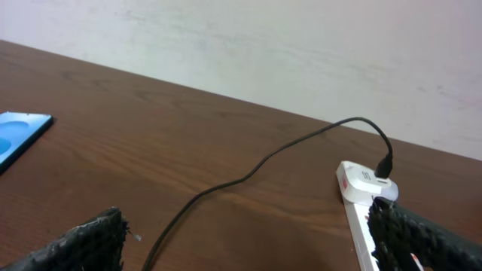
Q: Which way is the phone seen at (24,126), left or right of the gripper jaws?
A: left
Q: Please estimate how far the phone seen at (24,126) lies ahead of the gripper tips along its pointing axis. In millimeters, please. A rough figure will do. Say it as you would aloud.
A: two hundred sixty-seven millimetres
